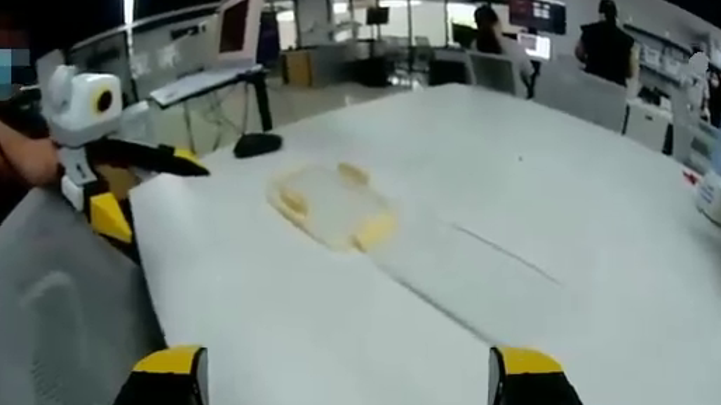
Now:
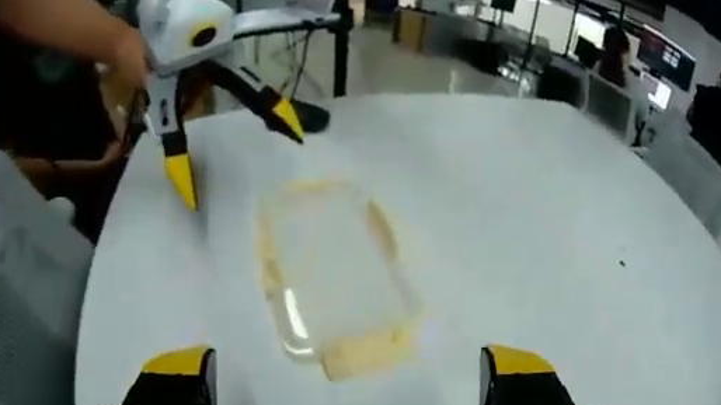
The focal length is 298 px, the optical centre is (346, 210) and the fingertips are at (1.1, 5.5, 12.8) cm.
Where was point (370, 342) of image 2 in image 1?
[374, 226]
